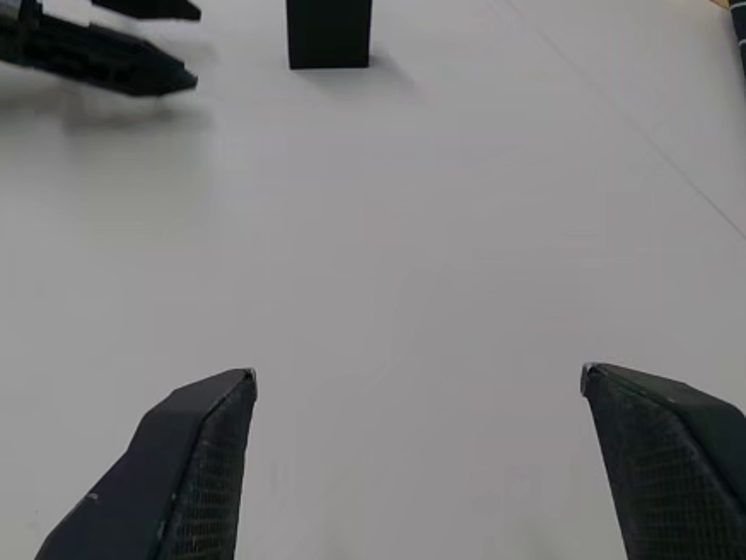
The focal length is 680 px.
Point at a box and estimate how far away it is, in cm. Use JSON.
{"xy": [330, 9], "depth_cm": 35.8}
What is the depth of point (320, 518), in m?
0.204
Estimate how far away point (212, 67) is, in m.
0.382
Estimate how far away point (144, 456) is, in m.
0.071
